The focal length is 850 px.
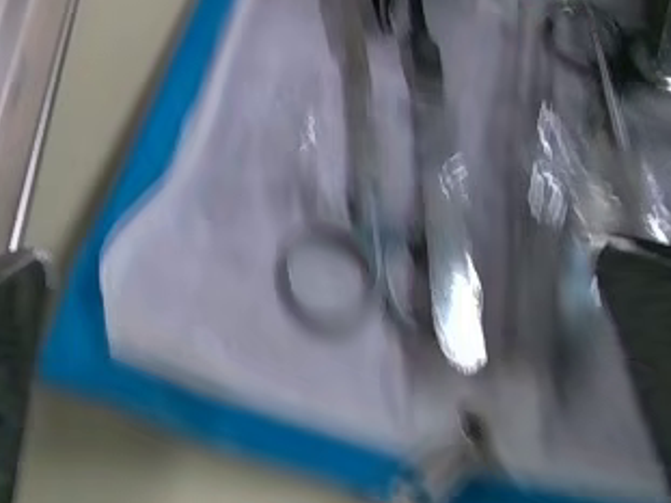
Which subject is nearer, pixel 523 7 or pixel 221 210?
pixel 221 210

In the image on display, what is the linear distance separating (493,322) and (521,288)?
0.041ft

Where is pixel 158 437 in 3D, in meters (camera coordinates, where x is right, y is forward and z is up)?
(-0.037, 0.179, -0.039)

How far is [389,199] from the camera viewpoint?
0.211m

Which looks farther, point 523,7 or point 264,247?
point 523,7

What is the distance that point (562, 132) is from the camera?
23.3 cm

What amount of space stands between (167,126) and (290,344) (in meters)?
0.064

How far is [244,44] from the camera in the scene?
23.4 centimetres

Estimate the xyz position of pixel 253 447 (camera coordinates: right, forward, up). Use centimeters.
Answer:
(-1.7, 17.3, -3.9)

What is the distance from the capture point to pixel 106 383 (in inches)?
6.68

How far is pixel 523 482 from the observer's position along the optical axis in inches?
7.12

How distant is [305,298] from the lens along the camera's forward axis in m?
0.195

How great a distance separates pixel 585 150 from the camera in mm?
231

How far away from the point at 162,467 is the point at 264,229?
0.195ft

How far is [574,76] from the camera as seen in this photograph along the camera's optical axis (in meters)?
0.243

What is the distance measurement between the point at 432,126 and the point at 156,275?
8.3cm

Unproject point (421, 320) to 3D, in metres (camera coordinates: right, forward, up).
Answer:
(0.019, 0.196, -0.015)

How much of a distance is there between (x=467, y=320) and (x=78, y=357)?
8.3 centimetres

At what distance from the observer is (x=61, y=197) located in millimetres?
204

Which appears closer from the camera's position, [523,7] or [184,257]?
[184,257]

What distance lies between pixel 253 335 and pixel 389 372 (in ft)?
0.100
